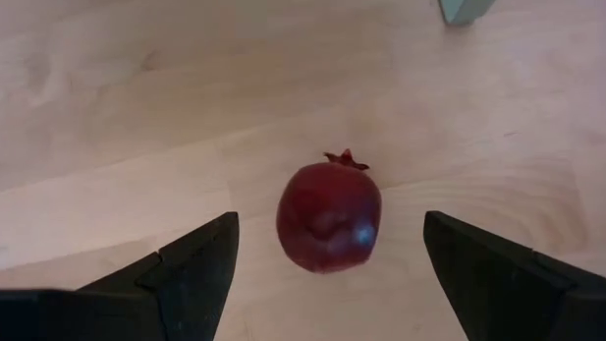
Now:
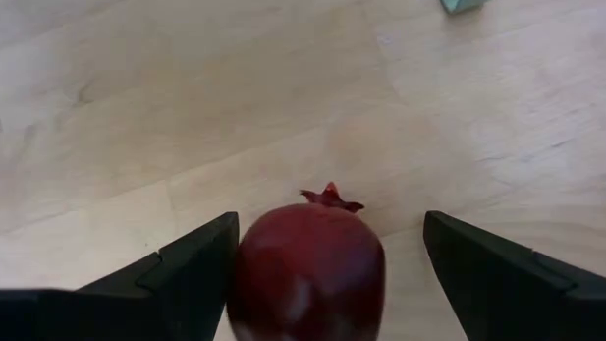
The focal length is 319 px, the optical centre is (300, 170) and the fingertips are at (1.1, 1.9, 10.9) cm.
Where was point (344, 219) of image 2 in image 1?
[356, 174]
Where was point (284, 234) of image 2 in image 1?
[317, 181]
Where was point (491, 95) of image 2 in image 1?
[469, 93]
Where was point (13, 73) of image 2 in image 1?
[84, 38]
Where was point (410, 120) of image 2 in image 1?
[408, 106]
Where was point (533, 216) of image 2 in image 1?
[489, 182]
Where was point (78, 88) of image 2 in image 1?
[141, 57]
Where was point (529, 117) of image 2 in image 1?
[493, 111]
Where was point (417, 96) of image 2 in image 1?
[416, 88]
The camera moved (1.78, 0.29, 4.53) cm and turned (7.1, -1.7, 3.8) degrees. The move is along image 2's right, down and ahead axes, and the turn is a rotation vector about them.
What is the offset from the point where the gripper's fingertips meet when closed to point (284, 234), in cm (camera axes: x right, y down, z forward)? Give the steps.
In image 1: (317, 181)
Lens distortion: small
Without the rotation = (317, 181) rotated by (-7.1, 1.7, -3.8) degrees = (329, 219)
Parallax in x = 329 - 284 = 45 px
Pixels from centre = 329 - 300 = 29 px
Depth = (focal length * move right - pixels from centre * move ahead) / parallax = (319 * 1.78 - 29 * 4.53) / 45 = (567.82 - 131.37) / 45 = 436.45 / 45 = 9.7 cm
Right of the camera = (x - centre x) * depth / focal length = (284 - 300) * 9.7 / 319 = -0.5 cm
Down from the camera = (y - centre y) * depth / focal length = (234 - 170) * 9.7 / 319 = 1.9 cm
Offset = (right, down, depth) - fingertips = (-0.5, 1.9, 9.7) - (1.1, 1.9, 10.9) = (-1.6, 0.0, -1.2) cm
Between the fingers? yes
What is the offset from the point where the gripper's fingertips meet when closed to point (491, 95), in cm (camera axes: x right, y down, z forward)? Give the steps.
In image 1: (469, 93)
Lens distortion: small
Without the rotation = (469, 93) rotated by (-7.1, 1.7, -3.8) degrees = (473, 122)
Parallax in y = 122 - 95 = 27 px
Pixels from centre = 122 - 170 = -48 px
Depth = (focal length * move down - pixels from centre * move ahead) / parallax = (319 * 0.29 - (-48) * 4.53) / 27 = (92.51 - (-217.44)) / 27 = 309.95 / 27 = 11.5 cm
Right of the camera = (x - centre x) * depth / focal length = (491 - 300) * 11.5 / 319 = 6.9 cm
Down from the camera = (y - centre y) * depth / focal length = (95 - 170) * 11.5 / 319 = -2.7 cm
Offset = (right, down, depth) - fingertips = (6.9, -2.7, 11.5) - (1.1, 1.9, 10.9) = (5.8, -4.6, 0.6) cm
Between the fingers? no
